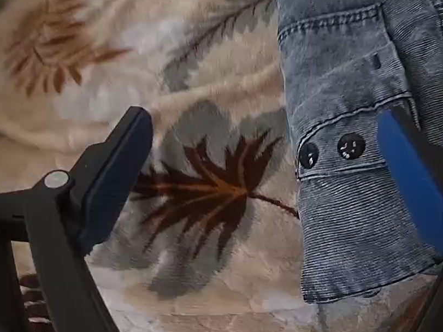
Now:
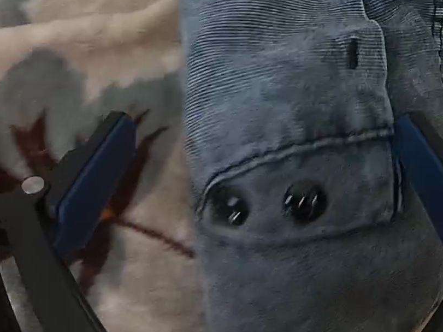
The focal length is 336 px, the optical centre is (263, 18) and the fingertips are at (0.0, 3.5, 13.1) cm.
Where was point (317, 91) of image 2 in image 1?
[355, 84]
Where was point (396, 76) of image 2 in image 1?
[413, 69]
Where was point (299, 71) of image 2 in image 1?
[342, 76]
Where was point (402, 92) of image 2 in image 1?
[418, 77]
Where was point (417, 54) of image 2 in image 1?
[427, 53]
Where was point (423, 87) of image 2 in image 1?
[433, 72]
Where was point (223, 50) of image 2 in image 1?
[302, 76]
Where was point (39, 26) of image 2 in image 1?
[197, 88]
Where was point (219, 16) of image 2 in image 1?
[298, 60]
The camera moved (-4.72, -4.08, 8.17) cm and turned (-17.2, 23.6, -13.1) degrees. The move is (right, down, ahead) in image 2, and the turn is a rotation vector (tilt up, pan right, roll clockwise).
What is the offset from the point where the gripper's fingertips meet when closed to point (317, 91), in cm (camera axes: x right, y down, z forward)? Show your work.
Same point in image 1: (355, 84)
Lens distortion: small
Corrected for the turn = (355, 84) rotated by (17.2, -23.6, 13.1) degrees = (209, -16)
Disparity in x = 209 - 317 = -108 px
Pixels from centre = 209 - 263 = -54 px
Depth = (focal length × move right - pixels from centre × move ahead) / disparity = (336 × (-4.72) - (-54) × 8.17) / (-108) = (-1585.92 - (-441.18)) / (-108) = -1144.74 / (-108) = 10.6 cm
Right of the camera = (x - centre x) × depth / focal length = (317 - 263) × 10.6 / 336 = 1.7 cm
Down from the camera = (y - centre y) × depth / focal length = (91 - 18) × 10.6 / 336 = 2.3 cm
From the fingertips = (right, down, depth) - fingertips = (1.7, 2.3, 10.6) - (0.0, 3.5, 13.1) = (1.7, -1.2, -2.5) cm
Between the fingers? maybe
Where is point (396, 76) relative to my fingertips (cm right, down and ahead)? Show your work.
Same point in image 1: (413, 69)
Lens distortion: noticeable, but triangulation still works here
Corrected for the turn = (413, 69) rotated by (17.2, -23.6, 13.1) degrees = (263, -19)
Disparity in x = 263 - 396 = -133 px
Pixels from centre = 263 - 263 = 0 px
Depth = (focal length × move right - pixels from centre × move ahead) / disparity = (336 × (-4.72) - 0 × 8.17) / (-133) = (-1585.92 - 0) / (-133) = -1585.92 / (-133) = 11.9 cm
Right of the camera ≈ 5.1 cm
Down from the camera ≈ 2.2 cm
From the fingertips = (right, down, depth) - fingertips = (5.1, 2.2, 11.9) - (0.0, 3.5, 13.1) = (5.1, -1.3, -1.2) cm
Between the fingers? no
